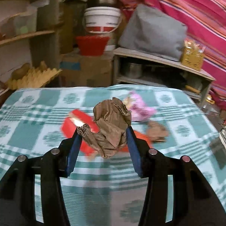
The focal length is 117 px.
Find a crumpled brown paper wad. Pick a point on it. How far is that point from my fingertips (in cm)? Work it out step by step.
Where the fingertips would meet: at (103, 131), depth ≈ 13.1 cm
Crumpled brown paper wad: at (110, 126), depth ≈ 11.7 cm
Forward = object depth - fingertip depth = 11.7 - 13.1 = -1.4 cm
Right of the fingertips ≈ 0.7 cm
Down from the fingertips ≈ -0.9 cm
Distance = √(forward² + right² + down²) = √((-1.4)² + 0.7² + (-0.9)²) = 1.8 cm
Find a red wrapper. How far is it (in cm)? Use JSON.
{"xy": [70, 126], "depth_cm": 21.4}
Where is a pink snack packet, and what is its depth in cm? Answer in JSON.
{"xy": [139, 107], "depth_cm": 25.9}
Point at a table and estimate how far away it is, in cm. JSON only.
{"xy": [15, 131], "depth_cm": 22.3}
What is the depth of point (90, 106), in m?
0.325
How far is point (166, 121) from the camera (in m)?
0.282
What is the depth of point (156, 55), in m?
0.717
